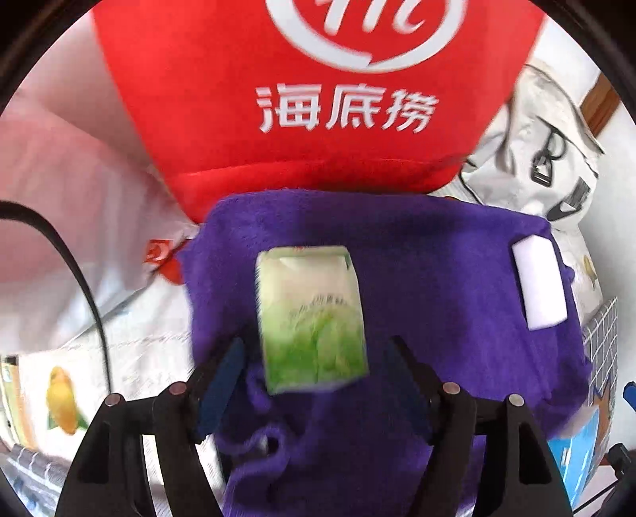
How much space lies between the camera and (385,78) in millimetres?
84

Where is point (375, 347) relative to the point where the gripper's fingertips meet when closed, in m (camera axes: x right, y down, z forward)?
(0.038, 0.009, 0.012)

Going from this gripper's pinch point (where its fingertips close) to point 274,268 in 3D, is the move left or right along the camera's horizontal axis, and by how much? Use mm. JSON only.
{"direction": "left", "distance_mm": 20}

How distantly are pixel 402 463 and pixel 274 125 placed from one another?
0.210 m

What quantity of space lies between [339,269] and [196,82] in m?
0.118

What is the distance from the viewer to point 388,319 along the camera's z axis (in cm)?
15.0

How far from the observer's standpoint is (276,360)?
0.112 meters

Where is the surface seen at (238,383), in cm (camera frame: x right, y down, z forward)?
(-3.7, 5.2, 10.8)

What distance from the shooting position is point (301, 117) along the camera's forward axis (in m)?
0.102

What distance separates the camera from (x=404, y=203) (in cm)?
15.1

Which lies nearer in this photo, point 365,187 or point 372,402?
point 372,402

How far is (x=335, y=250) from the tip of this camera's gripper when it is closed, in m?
0.050

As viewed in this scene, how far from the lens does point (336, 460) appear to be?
0.373 ft

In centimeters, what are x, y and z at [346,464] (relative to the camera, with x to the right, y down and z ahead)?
(1.9, 11.2, 11.3)

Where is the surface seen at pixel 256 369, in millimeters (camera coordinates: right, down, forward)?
(-30, 48, 118)

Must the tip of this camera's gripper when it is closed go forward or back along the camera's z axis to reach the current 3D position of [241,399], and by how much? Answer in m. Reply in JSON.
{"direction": "back", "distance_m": 0.026}

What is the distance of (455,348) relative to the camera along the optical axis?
148 millimetres

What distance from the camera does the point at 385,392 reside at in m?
0.133

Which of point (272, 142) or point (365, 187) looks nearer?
point (272, 142)

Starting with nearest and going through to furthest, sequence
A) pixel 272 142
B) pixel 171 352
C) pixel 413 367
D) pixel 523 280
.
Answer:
pixel 413 367 → pixel 272 142 → pixel 171 352 → pixel 523 280

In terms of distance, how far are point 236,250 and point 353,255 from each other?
2.90 inches

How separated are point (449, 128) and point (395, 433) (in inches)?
7.65

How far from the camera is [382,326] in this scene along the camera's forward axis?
0.485 ft

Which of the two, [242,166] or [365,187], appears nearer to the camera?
[242,166]

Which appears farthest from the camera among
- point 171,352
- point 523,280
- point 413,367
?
point 523,280

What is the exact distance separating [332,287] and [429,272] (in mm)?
84

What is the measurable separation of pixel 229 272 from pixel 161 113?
0.299 feet
